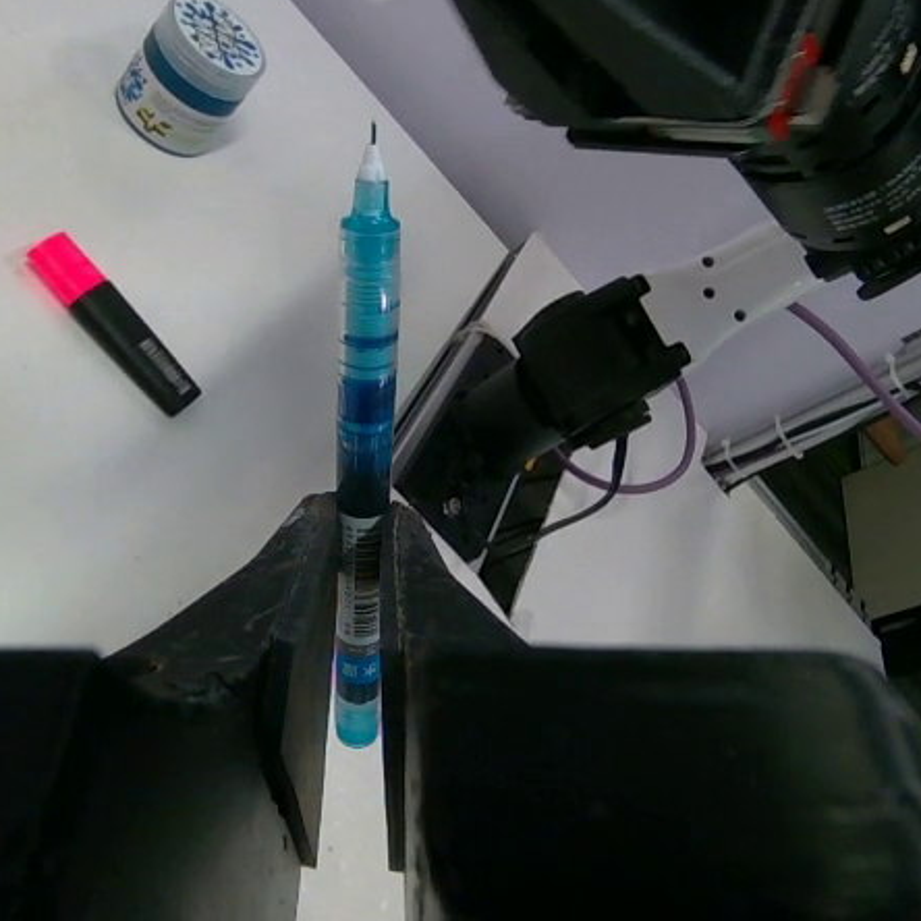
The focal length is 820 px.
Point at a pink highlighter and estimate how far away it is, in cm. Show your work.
Pixel: (63, 266)
Edge pixels: (41, 242), (185, 405)
Apparent size = sqrt((185 - 41)^2 + (405 - 242)^2) = 217 px
Physical size ≈ 10.4 cm
Depth = focal length * physical size / apparent size = 820 * 10.4 / 217 = 39.3 cm
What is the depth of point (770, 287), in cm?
45.0
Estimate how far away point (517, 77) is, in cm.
17.0
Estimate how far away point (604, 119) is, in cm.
17.2
